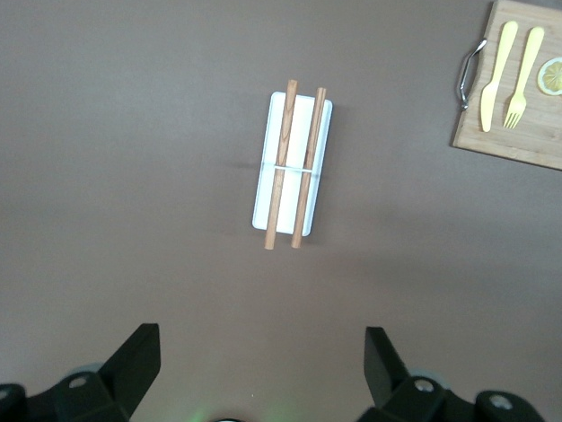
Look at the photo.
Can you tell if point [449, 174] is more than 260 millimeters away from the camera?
Yep

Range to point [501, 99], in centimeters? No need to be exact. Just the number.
58

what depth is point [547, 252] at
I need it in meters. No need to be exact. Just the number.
0.63

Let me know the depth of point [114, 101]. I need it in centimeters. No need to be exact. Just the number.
61

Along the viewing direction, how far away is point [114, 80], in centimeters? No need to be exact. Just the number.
61

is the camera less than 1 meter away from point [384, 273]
Yep

